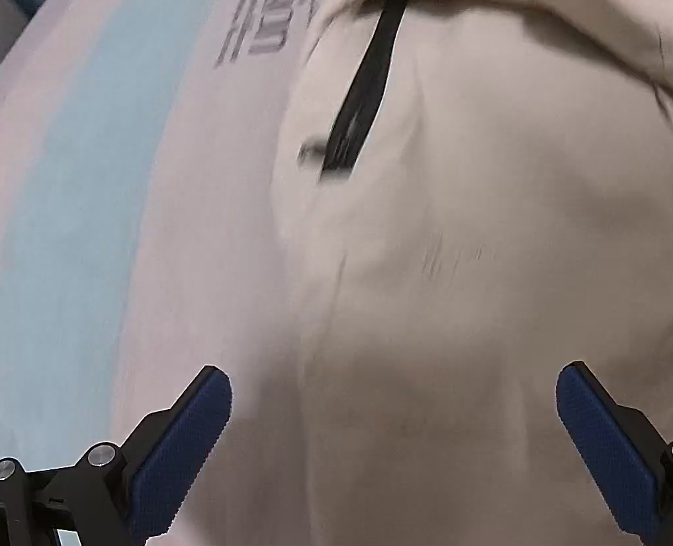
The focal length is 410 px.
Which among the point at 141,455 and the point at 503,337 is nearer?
the point at 141,455

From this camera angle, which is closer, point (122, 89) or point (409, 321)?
point (409, 321)

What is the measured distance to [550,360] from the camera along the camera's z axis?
0.133 metres

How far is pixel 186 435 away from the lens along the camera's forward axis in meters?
0.088

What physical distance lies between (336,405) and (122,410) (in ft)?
0.386

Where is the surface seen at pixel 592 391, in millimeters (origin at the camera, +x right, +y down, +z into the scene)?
(63, 31, 85)

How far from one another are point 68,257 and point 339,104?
0.189m

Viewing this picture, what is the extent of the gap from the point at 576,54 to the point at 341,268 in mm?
191

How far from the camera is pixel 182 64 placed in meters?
0.258

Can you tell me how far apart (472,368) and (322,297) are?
60 millimetres

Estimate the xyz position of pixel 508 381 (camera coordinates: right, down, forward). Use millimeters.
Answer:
(61, 39, 134)

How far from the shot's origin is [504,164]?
6.55 inches

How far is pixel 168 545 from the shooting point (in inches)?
5.90

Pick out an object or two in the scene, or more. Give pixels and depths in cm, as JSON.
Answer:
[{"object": "striped bed cover", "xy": [64, 195], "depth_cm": 23.7}, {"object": "jacket", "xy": [495, 236], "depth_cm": 15.5}]

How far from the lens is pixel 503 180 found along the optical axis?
164 millimetres

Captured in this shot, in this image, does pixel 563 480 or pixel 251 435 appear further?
pixel 251 435

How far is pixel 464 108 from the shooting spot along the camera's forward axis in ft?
0.593

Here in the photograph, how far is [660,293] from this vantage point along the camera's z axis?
0.129 m
